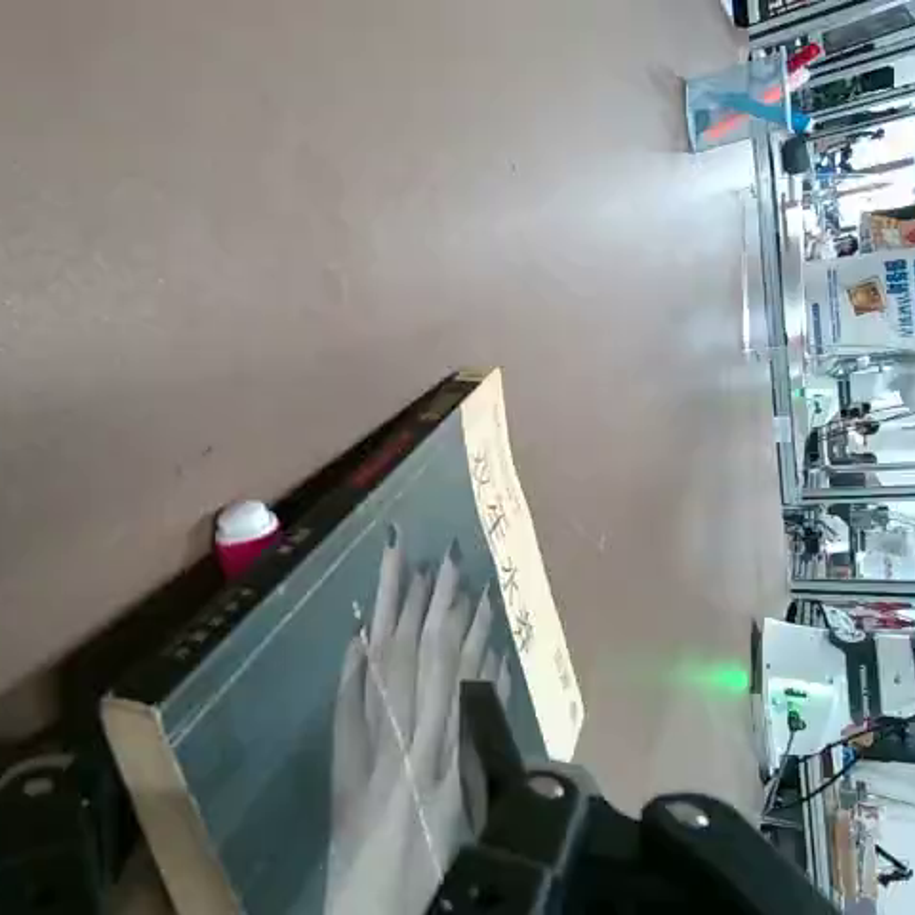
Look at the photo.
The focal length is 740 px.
Q1. How far away from the fingertips is the book?
A1. 0.6 inches.

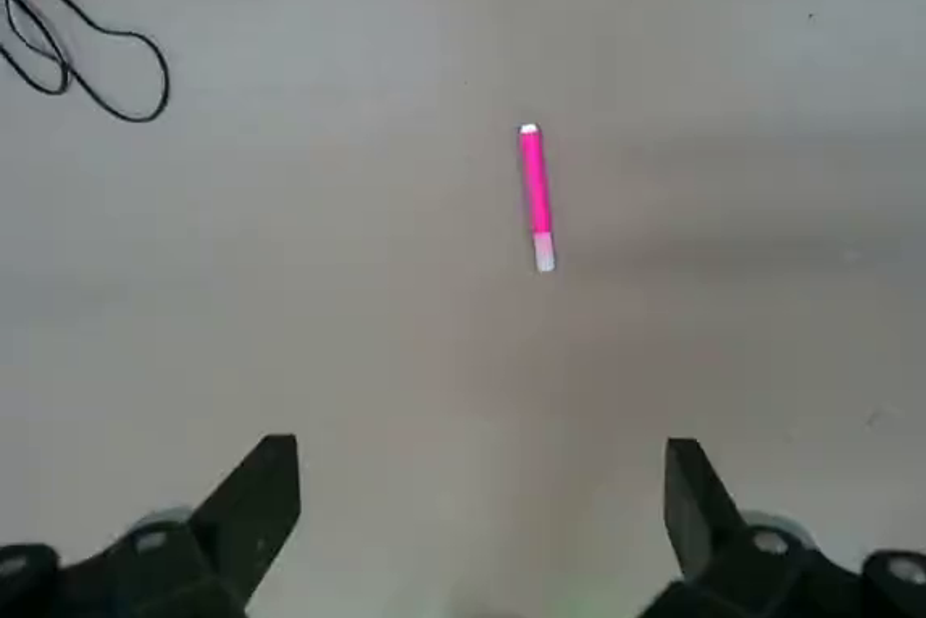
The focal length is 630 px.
Q2. How far away from the fingertips is the pink marker?
A2. 16.4 inches.

